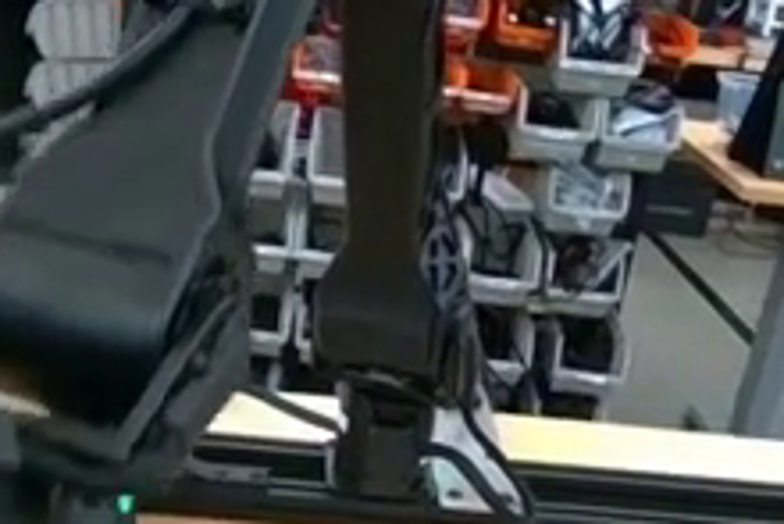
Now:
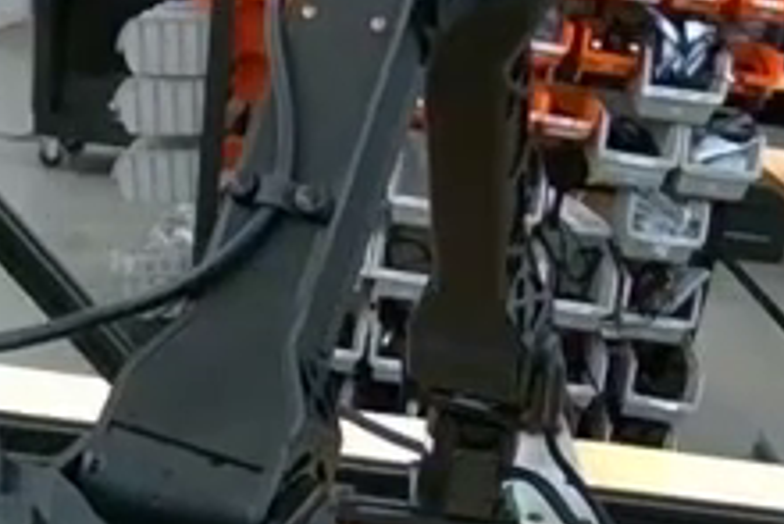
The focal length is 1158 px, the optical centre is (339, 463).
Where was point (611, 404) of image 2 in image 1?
[539, 380]
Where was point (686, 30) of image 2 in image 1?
[601, 2]
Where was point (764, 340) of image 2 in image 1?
[689, 312]
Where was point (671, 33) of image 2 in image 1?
[587, 6]
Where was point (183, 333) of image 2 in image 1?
moved
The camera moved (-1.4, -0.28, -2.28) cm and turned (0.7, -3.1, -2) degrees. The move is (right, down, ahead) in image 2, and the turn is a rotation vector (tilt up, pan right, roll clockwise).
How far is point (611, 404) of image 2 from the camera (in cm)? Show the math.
In image 1: (539, 380)
Lens distortion: small
Without the rotation = (539, 380) rotated by (-0.7, 3.1, 2) degrees = (607, 402)
Parallax in x = 607 - 611 = -4 px, too small to triangulate
Depth: about 242.4 cm
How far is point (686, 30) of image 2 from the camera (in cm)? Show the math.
In image 1: (601, 2)
Lens distortion: small
Without the rotation = (601, 2) rotated by (-0.7, 3.1, 2) degrees = (682, 22)
Parallax in y = 22 - 30 = -8 px, too small to triangulate
Depth: about 203.9 cm
